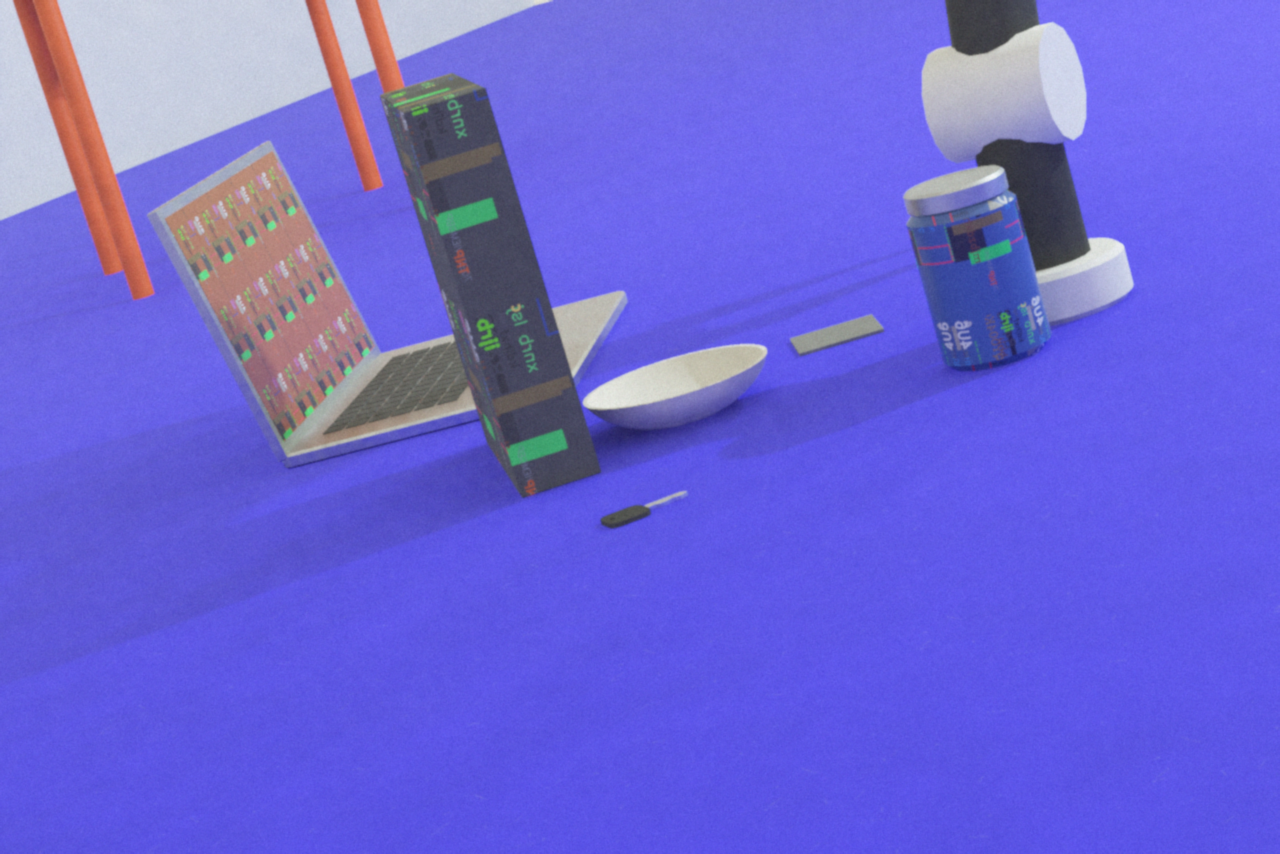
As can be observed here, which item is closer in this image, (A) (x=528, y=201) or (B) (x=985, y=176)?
(B) (x=985, y=176)

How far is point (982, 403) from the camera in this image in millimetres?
1710

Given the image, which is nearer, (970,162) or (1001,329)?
(1001,329)

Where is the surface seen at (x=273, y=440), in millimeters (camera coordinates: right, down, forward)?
(-281, 10, 2127)

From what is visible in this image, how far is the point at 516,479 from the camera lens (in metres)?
1.813

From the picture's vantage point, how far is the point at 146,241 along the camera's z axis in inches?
161.41

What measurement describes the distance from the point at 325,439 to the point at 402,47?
4.430 m

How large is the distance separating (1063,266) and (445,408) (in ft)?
1.694

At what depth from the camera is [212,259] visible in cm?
216.0

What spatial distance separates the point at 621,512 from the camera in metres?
1.691

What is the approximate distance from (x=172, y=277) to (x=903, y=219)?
141.4 cm

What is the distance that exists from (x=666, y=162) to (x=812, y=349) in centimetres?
129.8

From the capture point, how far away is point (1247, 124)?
2.392 meters

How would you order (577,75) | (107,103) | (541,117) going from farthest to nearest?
(107,103) > (577,75) > (541,117)

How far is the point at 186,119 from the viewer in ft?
18.921

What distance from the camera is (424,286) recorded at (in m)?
2.858

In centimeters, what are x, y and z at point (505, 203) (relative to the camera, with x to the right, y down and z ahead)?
(-8.6, -14.4, 178.1)
